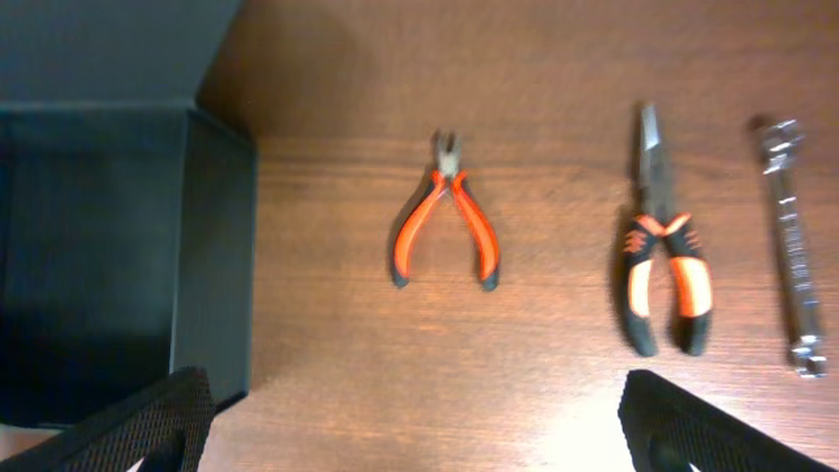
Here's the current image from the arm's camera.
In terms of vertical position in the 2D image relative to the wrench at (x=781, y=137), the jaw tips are further down.
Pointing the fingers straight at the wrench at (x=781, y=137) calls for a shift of 24.8 centimetres right and 1.3 centimetres up.
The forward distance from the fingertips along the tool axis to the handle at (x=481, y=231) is 19.0 centimetres.
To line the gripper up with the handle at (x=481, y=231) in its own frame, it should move 4.3 centimetres right and 4.6 centimetres down.
